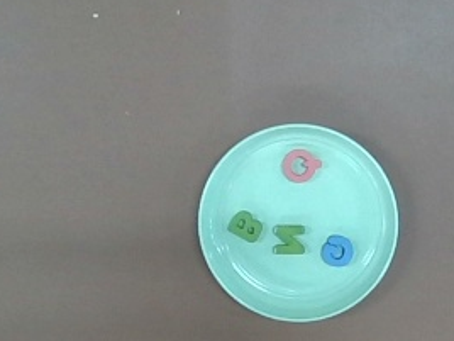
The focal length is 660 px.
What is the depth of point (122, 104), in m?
0.656
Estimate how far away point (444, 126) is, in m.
0.649
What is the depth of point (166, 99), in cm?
65.4
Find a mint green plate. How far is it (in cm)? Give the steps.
Pixel: (298, 216)
Opposite edges: (199, 223), (397, 223)
Span in the image = 397 - 199 = 198 px
Real span ≈ 19.7 cm
Depth = focal length * real span / span in the image = 660 * 19.7 / 198 = 65.7 cm
